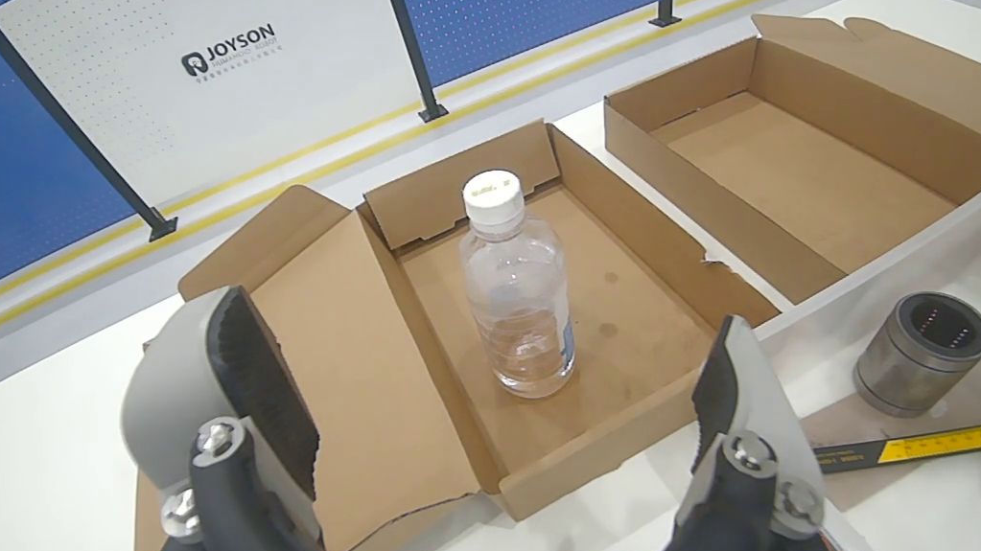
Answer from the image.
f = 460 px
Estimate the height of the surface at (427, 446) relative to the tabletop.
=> Its height is 63 mm.
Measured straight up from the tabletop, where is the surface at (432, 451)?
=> It's 64 mm up.
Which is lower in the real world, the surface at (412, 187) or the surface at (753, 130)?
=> It's the surface at (753, 130).
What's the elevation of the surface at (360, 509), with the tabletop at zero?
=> Its height is 57 mm.
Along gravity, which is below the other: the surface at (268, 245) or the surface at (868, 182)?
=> It's the surface at (868, 182).
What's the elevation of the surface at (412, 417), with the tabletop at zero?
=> It's 63 mm up.
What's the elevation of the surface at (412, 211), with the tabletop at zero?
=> It's 39 mm up.
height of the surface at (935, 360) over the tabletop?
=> Its height is 69 mm.
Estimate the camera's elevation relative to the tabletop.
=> It's 326 mm up.
